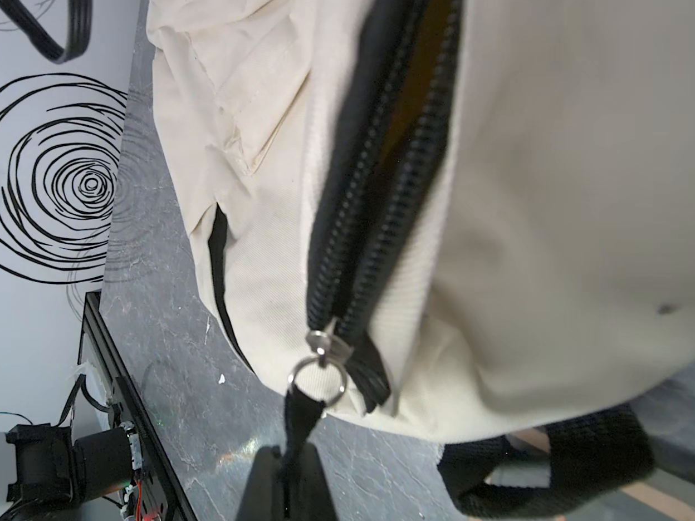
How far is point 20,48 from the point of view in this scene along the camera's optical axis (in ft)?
1.405

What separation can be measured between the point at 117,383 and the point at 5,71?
418mm

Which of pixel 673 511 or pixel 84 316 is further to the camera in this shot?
pixel 84 316

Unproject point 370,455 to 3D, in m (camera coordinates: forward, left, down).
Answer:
(0.210, -0.011, 0.098)

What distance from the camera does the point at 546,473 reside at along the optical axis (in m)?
0.146

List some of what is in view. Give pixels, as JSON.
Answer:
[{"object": "black zipper pull strap", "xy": [303, 414]}]

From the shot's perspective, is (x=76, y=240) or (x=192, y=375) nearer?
(x=192, y=375)

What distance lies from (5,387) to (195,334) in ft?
1.683

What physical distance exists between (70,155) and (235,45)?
0.446m

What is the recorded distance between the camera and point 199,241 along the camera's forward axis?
0.262 meters

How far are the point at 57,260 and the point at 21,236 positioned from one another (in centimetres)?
6.3

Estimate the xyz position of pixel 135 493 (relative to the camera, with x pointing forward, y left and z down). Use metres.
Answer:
(0.405, 0.247, 0.253)

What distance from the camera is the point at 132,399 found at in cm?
44.3

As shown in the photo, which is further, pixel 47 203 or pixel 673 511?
pixel 47 203

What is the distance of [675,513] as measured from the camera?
0.130 meters

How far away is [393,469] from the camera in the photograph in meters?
0.201

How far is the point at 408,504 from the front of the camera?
195mm

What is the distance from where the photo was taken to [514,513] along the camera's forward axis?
5.58 inches
